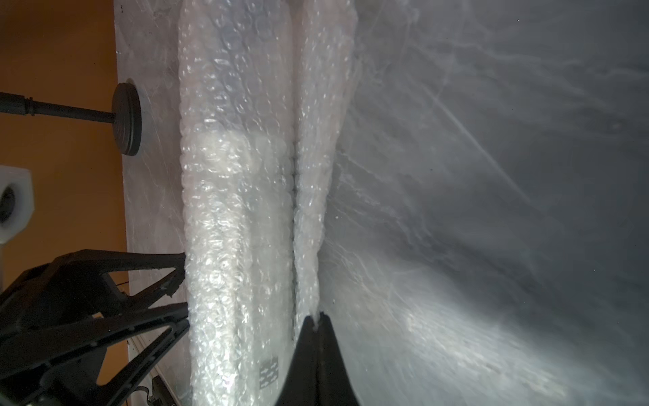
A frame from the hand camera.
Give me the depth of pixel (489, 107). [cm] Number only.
9.3
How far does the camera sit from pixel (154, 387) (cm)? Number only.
40.5
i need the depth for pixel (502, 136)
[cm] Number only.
9.1
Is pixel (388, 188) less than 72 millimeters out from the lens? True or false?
false
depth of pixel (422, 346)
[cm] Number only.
11.6
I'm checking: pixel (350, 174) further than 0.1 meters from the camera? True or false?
true
